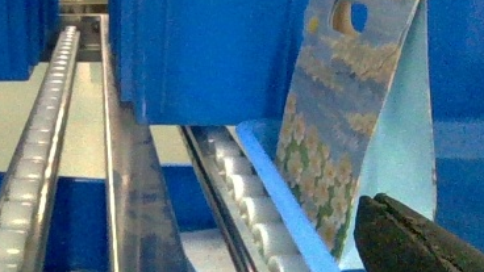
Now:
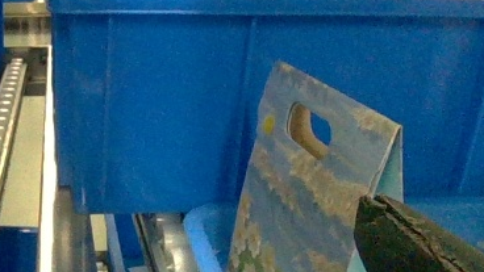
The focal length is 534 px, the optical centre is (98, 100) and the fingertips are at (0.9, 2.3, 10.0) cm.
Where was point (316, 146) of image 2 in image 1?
[355, 32]
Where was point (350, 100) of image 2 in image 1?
out of view
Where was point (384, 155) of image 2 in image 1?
[411, 13]
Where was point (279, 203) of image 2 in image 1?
[322, 87]
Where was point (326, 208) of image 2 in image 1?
[362, 73]
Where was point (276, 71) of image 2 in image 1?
out of view
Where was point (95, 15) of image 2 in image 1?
out of view
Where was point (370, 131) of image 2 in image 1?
out of view
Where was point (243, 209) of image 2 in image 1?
[290, 107]
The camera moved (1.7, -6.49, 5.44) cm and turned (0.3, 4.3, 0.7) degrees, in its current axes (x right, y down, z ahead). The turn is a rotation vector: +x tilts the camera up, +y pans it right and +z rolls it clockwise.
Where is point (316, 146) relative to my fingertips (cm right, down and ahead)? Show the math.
Match in image 1: (355, 32)
Lens distortion: small
Without the rotation = (355, 32) rotated by (-0.3, -4.3, -0.7) degrees = (306, 34)
Disparity in y = 34 − 146 = -112 px
Pixels from centre = 34 − 100 = -66 px
Depth = (focal length × move down − pixels from centre × move ahead) ÷ disparity = (534 × (-6.49) − (-66) × 5.44) ÷ (-112) = (-3465.66 − (-359.04)) ÷ (-112) = -3106.62 ÷ (-112) = 27.7 cm
Right of the camera = (x − centre x) × depth ÷ focal length = (316 − 98) × 27.7 ÷ 534 = 11.3 cm
Down from the camera = (y − centre y) × depth ÷ focal length = (146 − 100) × 27.7 ÷ 534 = 2.4 cm
From the fingertips = (right, down, depth) − fingertips = (11.3, 2.4, 27.7) − (0.9, 2.3, 10.0) = (10.4, 0.1, 17.7) cm
Between the fingers? no
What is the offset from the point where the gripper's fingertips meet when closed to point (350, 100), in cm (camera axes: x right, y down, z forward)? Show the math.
Match in image 1: out of view, so can't triangulate
Depth ≈ 24.1 cm
Right of the camera = (x − centre x) × depth ÷ focal length = (350 − 98) × 24.1 ÷ 534 = 11.4 cm
Down from the camera = (y − centre y) × depth ÷ focal length = (100 − 100) × 24.1 ÷ 534 = 0.0 cm
From the fingertips = (right, down, depth) − fingertips = (11.4, 0.0, 24.1) − (0.9, 2.3, 10.0) = (10.5, -2.3, 14.1) cm
Between the fingers? no
